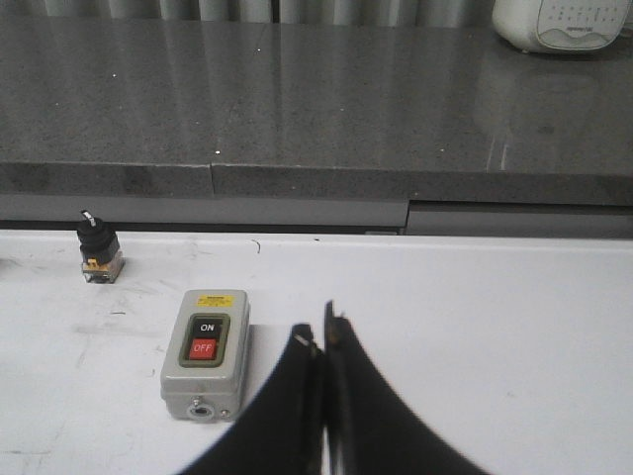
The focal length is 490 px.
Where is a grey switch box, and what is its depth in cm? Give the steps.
Location: (203, 371)
Endpoints: (198, 421), (211, 290)
Apparent size = √((211 − 198)² + (421 − 290)²) = 132 px
True size ≈ 10.6 cm
Depth = focal length × true size / apparent size = 490 × 10.6 / 132 = 39.3 cm
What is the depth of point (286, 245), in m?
0.565
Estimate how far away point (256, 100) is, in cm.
67.2
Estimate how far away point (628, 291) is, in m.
0.517
